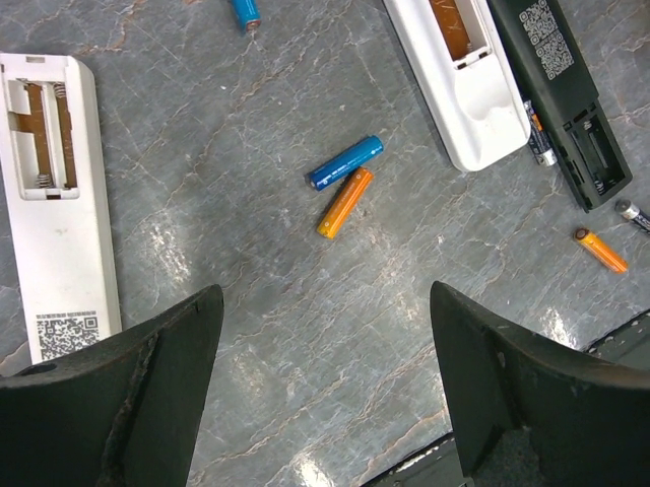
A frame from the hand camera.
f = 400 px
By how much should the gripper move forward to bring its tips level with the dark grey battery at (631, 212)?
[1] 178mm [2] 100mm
2
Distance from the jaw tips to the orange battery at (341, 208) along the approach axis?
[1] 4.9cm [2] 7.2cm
2
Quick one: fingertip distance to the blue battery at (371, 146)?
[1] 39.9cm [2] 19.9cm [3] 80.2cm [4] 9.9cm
4
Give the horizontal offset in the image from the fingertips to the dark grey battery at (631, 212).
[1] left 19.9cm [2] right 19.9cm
2
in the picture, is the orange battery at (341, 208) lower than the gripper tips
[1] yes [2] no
2
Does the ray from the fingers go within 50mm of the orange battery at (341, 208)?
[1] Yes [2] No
1
